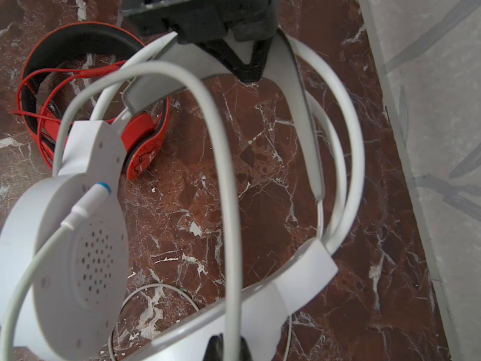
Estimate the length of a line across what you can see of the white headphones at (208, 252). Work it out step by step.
True size ≈ 16.3 cm
Opposite edges: (53, 168), (303, 305)
Size in pixels = √((303 - 53)² + (305 - 168)²) = 285 px
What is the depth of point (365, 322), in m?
0.402
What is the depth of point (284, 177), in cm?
40.4
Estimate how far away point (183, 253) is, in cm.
36.2
